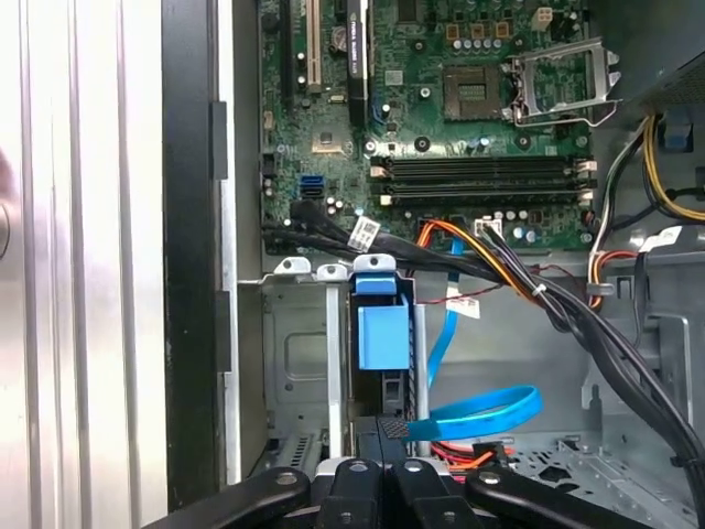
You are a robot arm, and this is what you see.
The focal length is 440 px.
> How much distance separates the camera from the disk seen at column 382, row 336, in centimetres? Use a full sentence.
Relative to the camera, the disk seen at column 382, row 336 sits at a depth of 18.1 centimetres.
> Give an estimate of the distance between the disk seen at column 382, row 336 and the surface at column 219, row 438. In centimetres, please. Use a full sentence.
The Euclidean distance from the disk seen at column 382, row 336 to the surface at column 219, row 438 measures 7.5 centimetres.
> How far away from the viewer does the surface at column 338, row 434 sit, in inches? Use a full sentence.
The surface at column 338, row 434 lies at roughly 7.2 inches from the camera.
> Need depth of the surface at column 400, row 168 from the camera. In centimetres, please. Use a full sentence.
In this image, the depth of the surface at column 400, row 168 is roughly 31.6 centimetres.
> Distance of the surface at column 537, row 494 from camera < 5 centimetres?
no
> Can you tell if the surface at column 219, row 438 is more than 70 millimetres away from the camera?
yes
